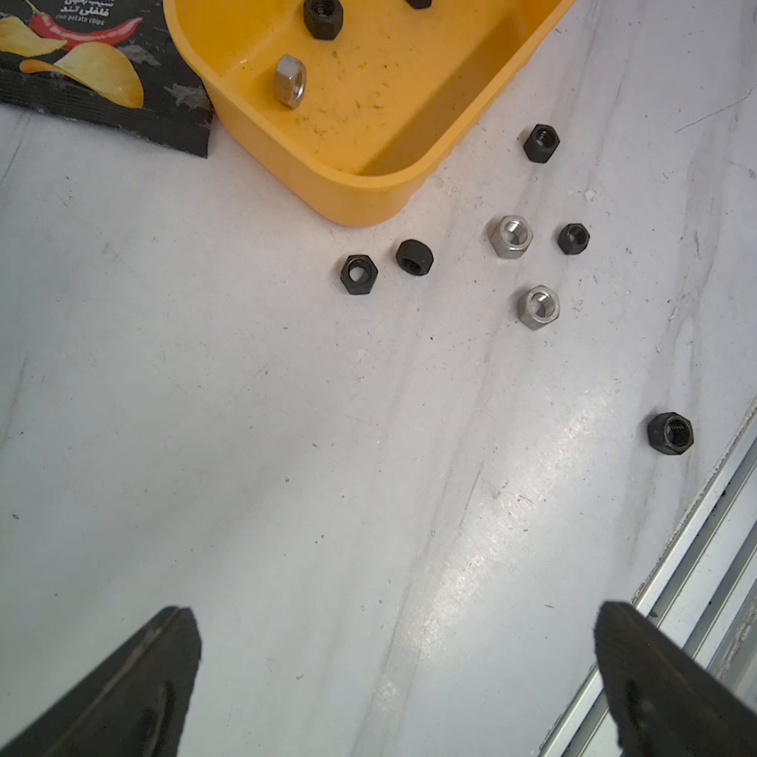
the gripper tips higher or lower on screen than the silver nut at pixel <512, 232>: lower
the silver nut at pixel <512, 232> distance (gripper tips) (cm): 25.9
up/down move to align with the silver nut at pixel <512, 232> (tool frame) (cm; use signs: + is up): +4.0
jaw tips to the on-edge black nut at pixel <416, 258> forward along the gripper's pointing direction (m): 0.200
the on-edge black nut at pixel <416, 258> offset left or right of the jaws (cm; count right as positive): +2.3
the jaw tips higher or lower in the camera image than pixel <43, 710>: higher
